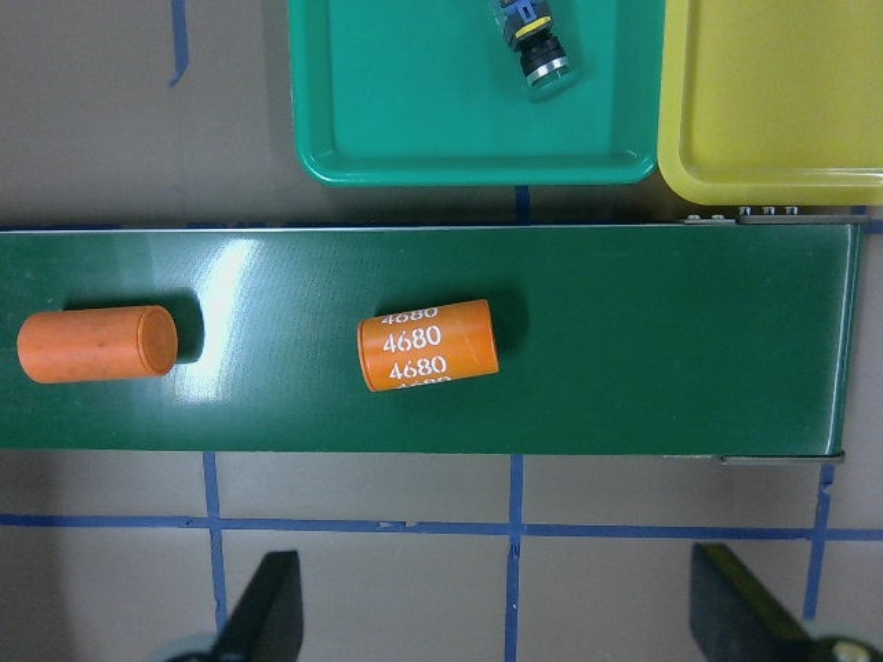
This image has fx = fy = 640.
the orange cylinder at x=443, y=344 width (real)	4.5 centimeters
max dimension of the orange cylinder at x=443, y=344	8.0 centimeters
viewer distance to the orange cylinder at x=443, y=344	38.1 centimeters
